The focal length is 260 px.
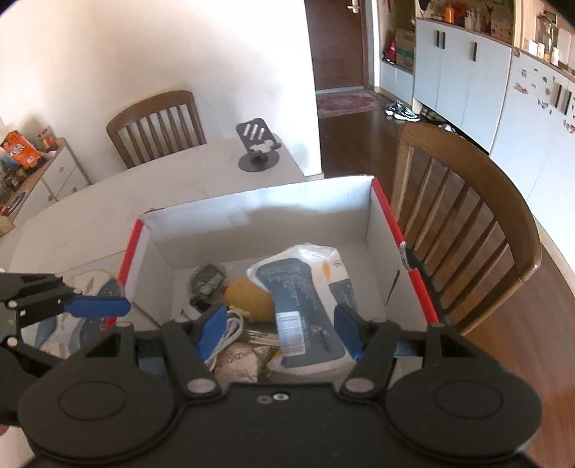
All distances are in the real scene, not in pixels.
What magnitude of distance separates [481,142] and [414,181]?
2.139 feet

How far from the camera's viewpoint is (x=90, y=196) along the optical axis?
0.565 meters

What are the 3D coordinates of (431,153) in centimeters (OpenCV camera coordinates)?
(34.2, -21.2, 51.8)

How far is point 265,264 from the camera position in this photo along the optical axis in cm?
22.8

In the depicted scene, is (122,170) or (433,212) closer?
(433,212)

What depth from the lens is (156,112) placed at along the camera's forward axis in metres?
1.018

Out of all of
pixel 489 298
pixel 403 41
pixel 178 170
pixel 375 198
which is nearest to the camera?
pixel 375 198

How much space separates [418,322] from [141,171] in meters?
0.647

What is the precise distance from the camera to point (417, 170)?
1.617m

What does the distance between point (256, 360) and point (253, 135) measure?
1.279 feet

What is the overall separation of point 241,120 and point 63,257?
3.383ft

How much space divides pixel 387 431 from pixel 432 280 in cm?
68.5

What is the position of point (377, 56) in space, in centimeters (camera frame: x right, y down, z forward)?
(101.2, -200.6, 217.8)

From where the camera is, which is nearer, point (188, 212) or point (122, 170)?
point (188, 212)

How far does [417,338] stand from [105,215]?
610mm

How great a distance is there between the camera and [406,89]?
2.036 meters

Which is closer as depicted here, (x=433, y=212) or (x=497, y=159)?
(x=433, y=212)

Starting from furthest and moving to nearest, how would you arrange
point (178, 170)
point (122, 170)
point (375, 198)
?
point (122, 170) → point (178, 170) → point (375, 198)

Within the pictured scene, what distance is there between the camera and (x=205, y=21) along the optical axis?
0.787 meters

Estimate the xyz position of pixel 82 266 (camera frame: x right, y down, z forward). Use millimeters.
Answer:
(-382, 38, 411)

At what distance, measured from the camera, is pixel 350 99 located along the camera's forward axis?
2.419 metres

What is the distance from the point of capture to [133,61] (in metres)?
0.828

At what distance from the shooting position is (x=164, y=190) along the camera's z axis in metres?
0.508
